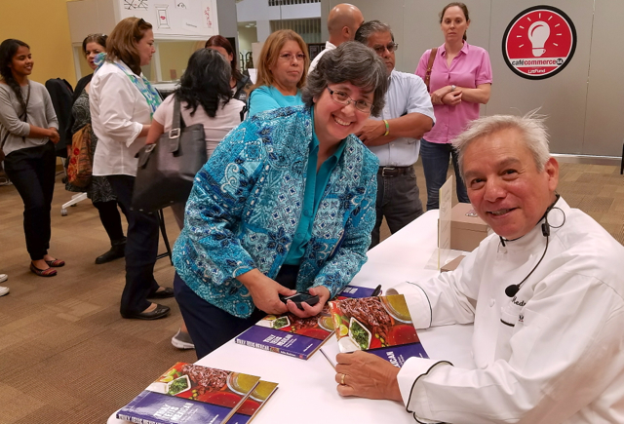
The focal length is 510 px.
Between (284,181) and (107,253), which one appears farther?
(107,253)

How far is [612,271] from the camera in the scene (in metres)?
0.86

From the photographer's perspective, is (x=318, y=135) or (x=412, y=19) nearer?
(x=318, y=135)

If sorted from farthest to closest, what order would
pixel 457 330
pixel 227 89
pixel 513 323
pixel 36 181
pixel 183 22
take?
pixel 183 22 > pixel 36 181 > pixel 227 89 > pixel 457 330 > pixel 513 323

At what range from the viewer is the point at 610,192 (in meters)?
5.54

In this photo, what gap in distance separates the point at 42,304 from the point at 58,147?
194 centimetres

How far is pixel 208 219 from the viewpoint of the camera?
1356 mm

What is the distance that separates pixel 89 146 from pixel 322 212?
121 inches

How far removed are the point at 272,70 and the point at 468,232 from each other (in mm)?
1206

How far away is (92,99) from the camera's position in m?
2.72

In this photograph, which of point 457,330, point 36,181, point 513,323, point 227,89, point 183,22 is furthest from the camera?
point 183,22

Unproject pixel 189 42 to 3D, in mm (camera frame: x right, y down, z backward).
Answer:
(-1825, -2530, -7570)

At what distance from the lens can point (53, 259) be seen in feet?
13.0

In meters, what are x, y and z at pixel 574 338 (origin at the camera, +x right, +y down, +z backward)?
(0.43, 0.21, -0.84)

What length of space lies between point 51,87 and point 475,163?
5066mm

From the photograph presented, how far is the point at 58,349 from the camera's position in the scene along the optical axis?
272 cm

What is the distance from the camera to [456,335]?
130cm

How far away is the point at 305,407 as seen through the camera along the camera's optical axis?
1.02 metres

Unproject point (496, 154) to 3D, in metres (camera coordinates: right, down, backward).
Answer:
(0.37, -0.11, -1.01)

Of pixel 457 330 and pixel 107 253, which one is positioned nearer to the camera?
pixel 457 330

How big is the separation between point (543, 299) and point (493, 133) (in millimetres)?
347

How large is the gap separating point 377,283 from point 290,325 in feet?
1.34

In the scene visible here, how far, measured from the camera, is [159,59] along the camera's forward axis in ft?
23.3
